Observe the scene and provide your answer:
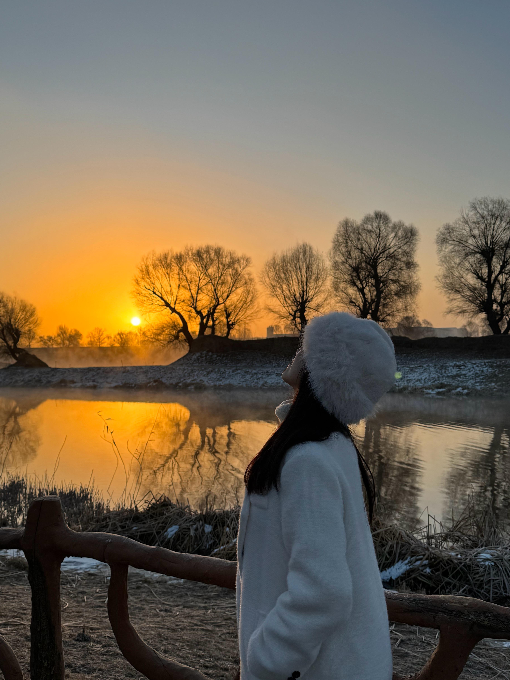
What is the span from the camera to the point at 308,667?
1443 millimetres

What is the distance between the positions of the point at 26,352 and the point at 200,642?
170 ft

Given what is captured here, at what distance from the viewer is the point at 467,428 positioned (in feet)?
58.3

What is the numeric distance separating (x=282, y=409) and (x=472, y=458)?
1208cm

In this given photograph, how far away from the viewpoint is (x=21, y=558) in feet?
21.0

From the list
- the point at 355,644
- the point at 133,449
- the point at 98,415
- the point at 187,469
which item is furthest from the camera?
the point at 98,415

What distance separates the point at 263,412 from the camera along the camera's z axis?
23.2 metres

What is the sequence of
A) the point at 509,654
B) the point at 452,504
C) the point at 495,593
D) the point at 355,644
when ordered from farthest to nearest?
1. the point at 452,504
2. the point at 495,593
3. the point at 509,654
4. the point at 355,644

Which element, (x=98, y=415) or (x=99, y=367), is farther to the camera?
(x=99, y=367)

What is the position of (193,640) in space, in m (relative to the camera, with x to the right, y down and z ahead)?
(-0.47, 2.32, 4.47)

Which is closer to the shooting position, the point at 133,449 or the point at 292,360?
the point at 292,360

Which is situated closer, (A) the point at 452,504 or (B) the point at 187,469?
(A) the point at 452,504

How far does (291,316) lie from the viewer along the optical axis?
50.4m

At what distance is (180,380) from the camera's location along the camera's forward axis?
40.3m

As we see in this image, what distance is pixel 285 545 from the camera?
151cm

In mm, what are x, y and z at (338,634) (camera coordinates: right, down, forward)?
(220, 778, 1517)

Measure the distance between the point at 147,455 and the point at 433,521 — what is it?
7.23 m

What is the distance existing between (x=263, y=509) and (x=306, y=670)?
0.41m

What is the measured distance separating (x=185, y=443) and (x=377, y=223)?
38849 millimetres

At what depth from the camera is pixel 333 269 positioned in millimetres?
49754

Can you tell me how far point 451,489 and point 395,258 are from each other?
40789 mm

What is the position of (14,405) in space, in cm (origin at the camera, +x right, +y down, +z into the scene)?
(-1142, 311, 2776)

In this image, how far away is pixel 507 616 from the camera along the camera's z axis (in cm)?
180
